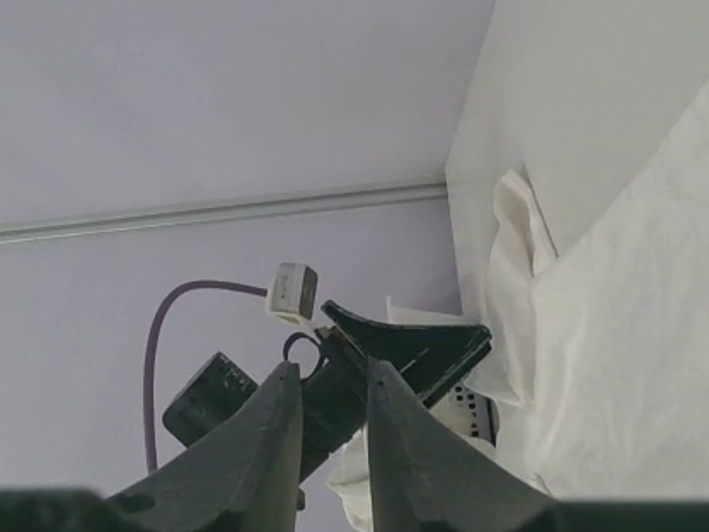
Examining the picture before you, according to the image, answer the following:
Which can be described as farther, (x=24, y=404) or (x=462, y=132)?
(x=24, y=404)

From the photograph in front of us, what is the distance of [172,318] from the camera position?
1.016 metres

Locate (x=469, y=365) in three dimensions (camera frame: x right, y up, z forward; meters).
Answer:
(0.085, -0.074, 0.493)

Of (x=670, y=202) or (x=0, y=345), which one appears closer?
(x=670, y=202)

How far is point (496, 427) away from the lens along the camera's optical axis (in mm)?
729

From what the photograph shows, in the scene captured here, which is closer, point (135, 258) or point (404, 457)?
point (404, 457)

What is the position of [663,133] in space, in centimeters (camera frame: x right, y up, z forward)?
(12.6, 5.4, 27.4)

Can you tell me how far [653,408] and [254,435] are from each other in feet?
0.851

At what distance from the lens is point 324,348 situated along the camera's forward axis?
19.85 inches

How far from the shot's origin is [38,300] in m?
1.027

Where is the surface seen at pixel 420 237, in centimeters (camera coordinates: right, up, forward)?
(10.0, 4.2, 102.9)

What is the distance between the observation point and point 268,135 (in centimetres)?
78.2

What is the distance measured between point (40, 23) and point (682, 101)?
0.469 meters

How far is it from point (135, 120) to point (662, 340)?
587 mm

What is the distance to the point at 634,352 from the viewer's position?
1.049 ft

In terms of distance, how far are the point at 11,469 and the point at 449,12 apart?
0.898 m

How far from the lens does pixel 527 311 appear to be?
0.507 metres

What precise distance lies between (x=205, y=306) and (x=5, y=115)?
1.409 feet

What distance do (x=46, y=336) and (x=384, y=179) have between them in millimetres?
574

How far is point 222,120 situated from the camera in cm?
72.7

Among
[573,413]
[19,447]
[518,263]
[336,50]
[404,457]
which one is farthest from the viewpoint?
[19,447]

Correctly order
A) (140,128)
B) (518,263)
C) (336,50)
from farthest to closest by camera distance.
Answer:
(140,128) → (336,50) → (518,263)

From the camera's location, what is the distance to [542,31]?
429 mm
